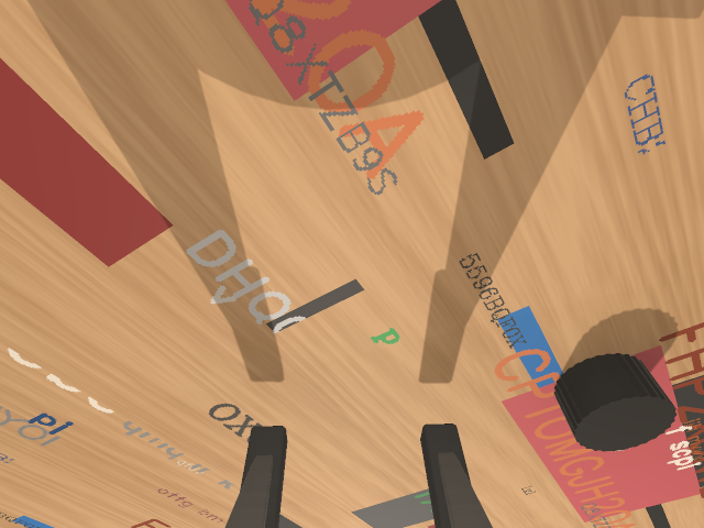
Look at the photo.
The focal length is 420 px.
lateral delta fingertips to the cap at pixel [613, 403]
(Unit: m)
right: 0.062
How far away from the viewer does the spot at pixel [590, 83] sit, in m? Number only.
0.071
What is the distance between the camera and the cap at pixel [613, 403], in m? Number only.
0.102
Side of the spot at pixel [56, 8] with respect to the end effector: left or right?
left
